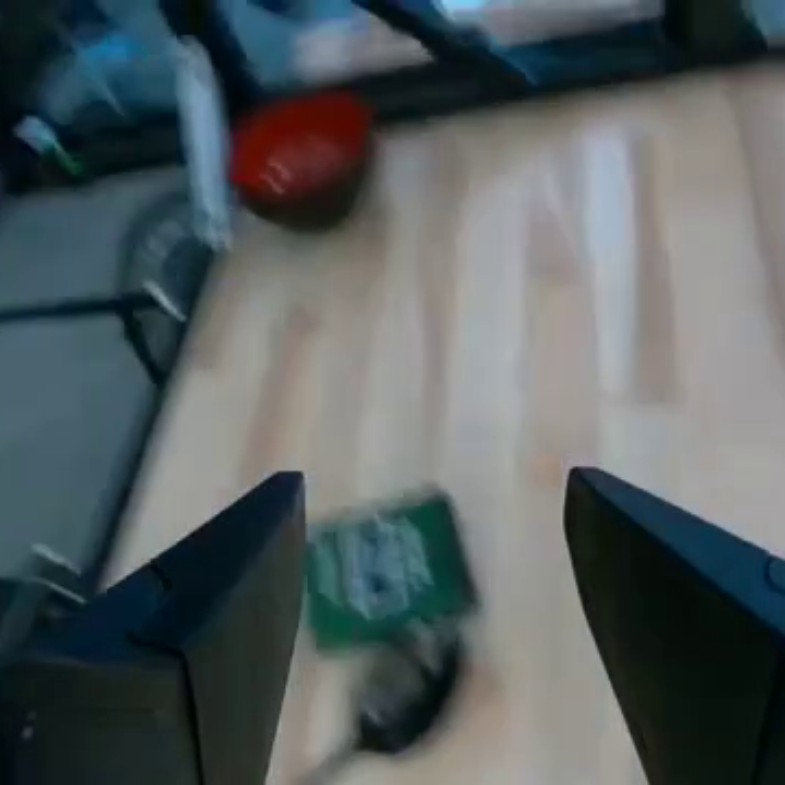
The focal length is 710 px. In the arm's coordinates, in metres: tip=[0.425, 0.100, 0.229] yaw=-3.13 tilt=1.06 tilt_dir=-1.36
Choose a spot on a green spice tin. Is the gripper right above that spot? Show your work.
Green spice tin: pixel (387, 570)
Spot straight below the gripper: (604, 779)
Offset right in the picture ≈ -0.080 m
Offset up in the picture ≈ 0.087 m
Picture right, in the arm's axes = (cos(yaw), sin(yaw)) = (cos(-3.13), sin(-3.13)) = (-1.000, -0.012)
Picture up, in the arm's axes = (-sin(yaw), cos(yaw)) = (0.012, -1.000)
Move = offset right × picture right + offset up × picture up = -0.080 × (-1.000, -0.012) + 0.087 × (0.012, -1.000) = (0.081, -0.086) m
Target = tip + move = (0.425, 0.100) + (0.081, -0.086) = (0.506, 0.014) m
Distance to move = √(0.081² + (-0.086)²) = 0.118 m
Lined up (within 0.02 m)? 0.118 ≥ 0.02, so no
